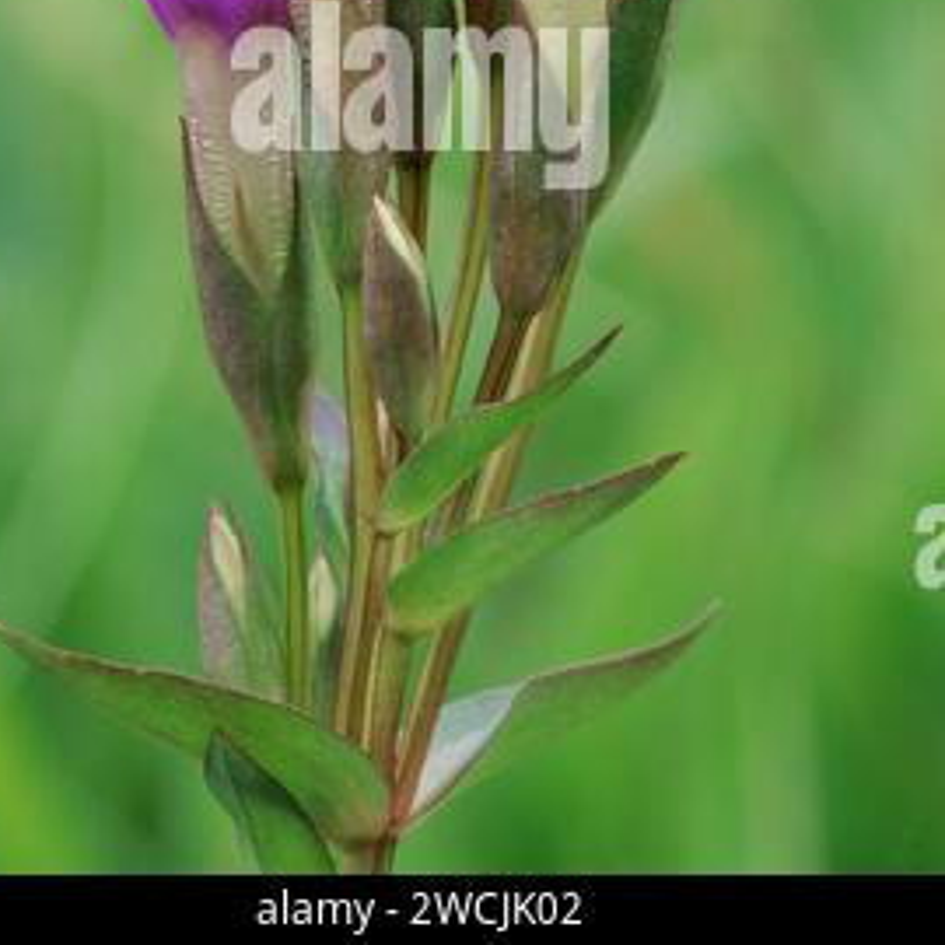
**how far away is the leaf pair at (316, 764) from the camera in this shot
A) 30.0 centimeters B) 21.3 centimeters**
A) 30.0 centimeters

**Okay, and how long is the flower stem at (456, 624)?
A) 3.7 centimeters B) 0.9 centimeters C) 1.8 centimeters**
A) 3.7 centimeters

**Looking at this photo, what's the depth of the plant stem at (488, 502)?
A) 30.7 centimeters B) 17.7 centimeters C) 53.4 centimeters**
A) 30.7 centimeters

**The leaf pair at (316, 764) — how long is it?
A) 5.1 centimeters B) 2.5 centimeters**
A) 5.1 centimeters

